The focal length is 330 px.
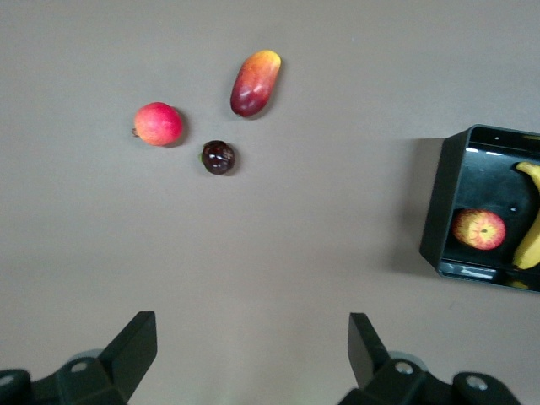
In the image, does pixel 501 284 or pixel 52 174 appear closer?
pixel 501 284

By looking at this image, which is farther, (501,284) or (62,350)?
(62,350)

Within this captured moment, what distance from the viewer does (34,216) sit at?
653 millimetres

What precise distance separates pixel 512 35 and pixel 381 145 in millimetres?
286

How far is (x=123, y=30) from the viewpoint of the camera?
60.1 cm

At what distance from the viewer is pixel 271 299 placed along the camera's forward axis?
2.109 feet

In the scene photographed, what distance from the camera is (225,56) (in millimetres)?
595

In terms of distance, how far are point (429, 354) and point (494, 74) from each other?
534mm

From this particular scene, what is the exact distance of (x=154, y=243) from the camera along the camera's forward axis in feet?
2.12

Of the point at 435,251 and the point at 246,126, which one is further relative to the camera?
the point at 246,126

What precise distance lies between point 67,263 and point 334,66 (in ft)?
2.13

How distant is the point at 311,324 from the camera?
0.64 meters

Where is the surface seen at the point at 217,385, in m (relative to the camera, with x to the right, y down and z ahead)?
(-0.115, 0.371, 0.672)

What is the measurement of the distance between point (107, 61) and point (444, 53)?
61.4 centimetres

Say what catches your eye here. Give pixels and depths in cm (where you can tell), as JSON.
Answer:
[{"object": "banana", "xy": [530, 240]}, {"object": "apple", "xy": [479, 229], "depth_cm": 53.7}, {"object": "box", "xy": [437, 212], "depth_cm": 55.9}]

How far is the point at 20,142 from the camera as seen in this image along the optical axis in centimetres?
63.7

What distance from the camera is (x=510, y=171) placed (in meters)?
0.59

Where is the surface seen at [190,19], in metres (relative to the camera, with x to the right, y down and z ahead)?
(-0.150, -0.340, 0.591)
